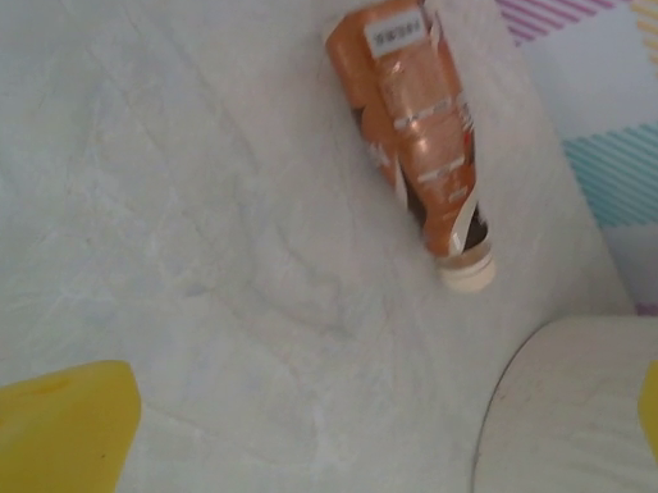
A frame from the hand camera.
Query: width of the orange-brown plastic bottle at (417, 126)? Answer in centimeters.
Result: ~5.1 centimeters
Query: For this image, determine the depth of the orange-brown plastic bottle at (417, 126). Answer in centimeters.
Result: ~23.5 centimeters
